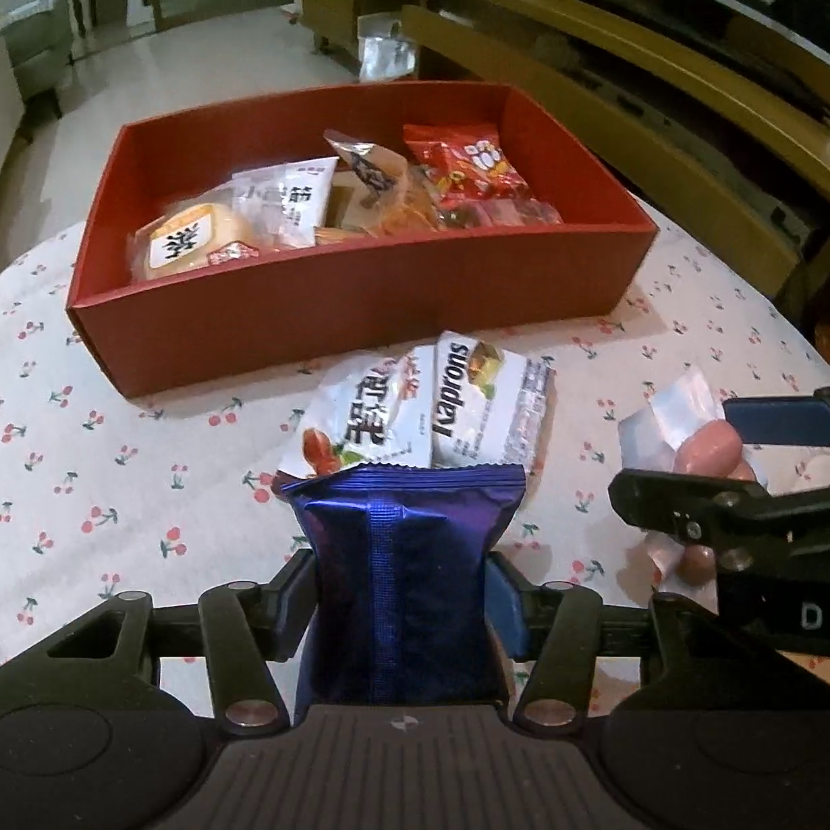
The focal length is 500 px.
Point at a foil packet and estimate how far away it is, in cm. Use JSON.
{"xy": [489, 408], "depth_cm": 22.0}
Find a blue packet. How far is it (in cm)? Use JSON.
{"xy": [399, 539], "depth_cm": 14.1}
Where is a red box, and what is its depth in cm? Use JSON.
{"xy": [301, 304], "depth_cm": 20.9}
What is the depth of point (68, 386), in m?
0.226
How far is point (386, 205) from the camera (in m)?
0.234
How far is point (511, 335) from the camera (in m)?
0.263
